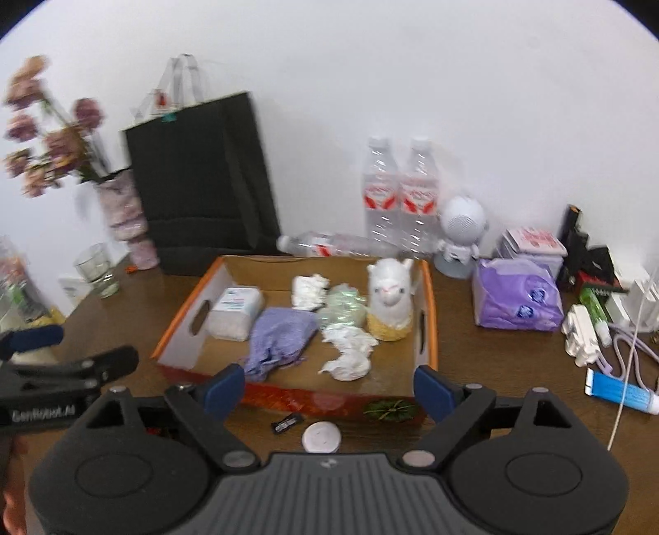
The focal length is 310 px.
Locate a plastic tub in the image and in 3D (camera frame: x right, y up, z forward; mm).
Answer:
(234, 312), at (-133, -23, 413)

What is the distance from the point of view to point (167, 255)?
0.56 metres

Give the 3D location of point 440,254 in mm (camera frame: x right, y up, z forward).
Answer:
(194, 74, 514)

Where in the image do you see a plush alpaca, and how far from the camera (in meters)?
[389, 296], 0.325 meters

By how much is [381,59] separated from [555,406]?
482 millimetres

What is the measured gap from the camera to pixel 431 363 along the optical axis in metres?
0.29

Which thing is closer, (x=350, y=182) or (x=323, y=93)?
(x=323, y=93)

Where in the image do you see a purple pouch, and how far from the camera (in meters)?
(278, 339), 0.378 meters

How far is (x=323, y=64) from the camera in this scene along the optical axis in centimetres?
37.7

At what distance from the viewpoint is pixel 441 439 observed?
0.06 metres

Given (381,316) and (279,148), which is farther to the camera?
(279,148)

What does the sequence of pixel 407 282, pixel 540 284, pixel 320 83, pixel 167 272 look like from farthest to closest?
1. pixel 167 272
2. pixel 320 83
3. pixel 540 284
4. pixel 407 282

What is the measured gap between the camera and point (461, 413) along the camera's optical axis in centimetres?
7.4

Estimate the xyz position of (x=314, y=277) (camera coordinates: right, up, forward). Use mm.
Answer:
(-24, 27, 464)

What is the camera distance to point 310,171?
1.671 ft

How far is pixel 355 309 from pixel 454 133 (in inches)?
12.56

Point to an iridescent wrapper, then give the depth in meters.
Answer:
(344, 309), 0.388 meters

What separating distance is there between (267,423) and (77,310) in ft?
1.88

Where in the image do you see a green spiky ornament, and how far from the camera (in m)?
[389,407], 0.279 m

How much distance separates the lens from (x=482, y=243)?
0.52m

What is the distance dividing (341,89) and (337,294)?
322mm

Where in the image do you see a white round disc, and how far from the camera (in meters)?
[321,438], 0.298 meters

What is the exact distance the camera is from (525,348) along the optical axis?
1.187 ft
